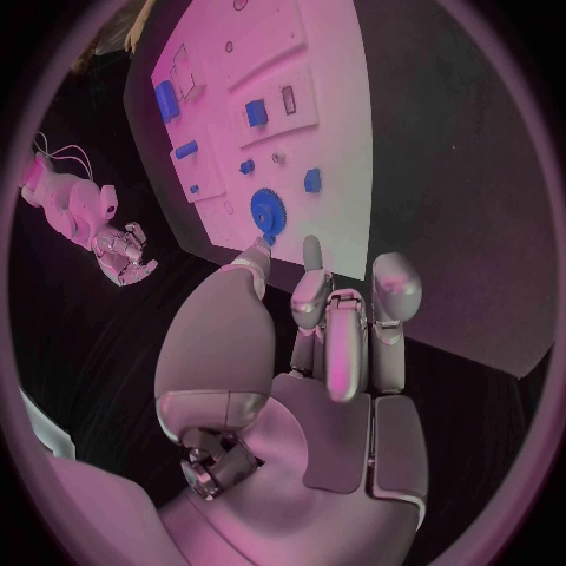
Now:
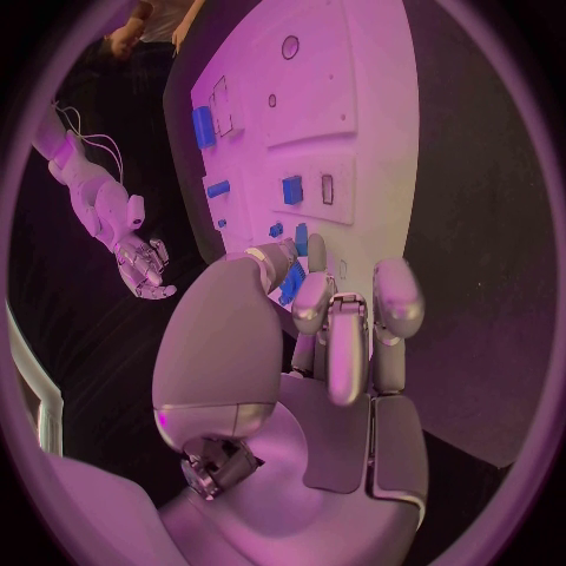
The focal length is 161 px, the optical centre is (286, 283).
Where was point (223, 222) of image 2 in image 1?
[195, 187]
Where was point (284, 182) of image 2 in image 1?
[247, 105]
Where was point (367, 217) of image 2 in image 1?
[330, 113]
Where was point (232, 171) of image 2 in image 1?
[198, 129]
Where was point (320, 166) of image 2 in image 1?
[278, 82]
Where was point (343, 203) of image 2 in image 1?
[305, 105]
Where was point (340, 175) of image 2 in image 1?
[298, 81]
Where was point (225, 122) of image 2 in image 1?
[187, 83]
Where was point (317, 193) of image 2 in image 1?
[280, 108]
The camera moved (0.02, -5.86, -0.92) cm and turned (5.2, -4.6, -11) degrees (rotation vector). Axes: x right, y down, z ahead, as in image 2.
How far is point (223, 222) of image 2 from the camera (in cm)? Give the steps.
Match in image 1: (195, 187)
Lens distortion: too large to triangulate
Depth by eye ≈ 30.5 cm
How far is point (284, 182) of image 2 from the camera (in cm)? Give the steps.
Match in image 1: (247, 105)
Lens distortion: too large to triangulate
Depth by eye ≈ 14.9 cm
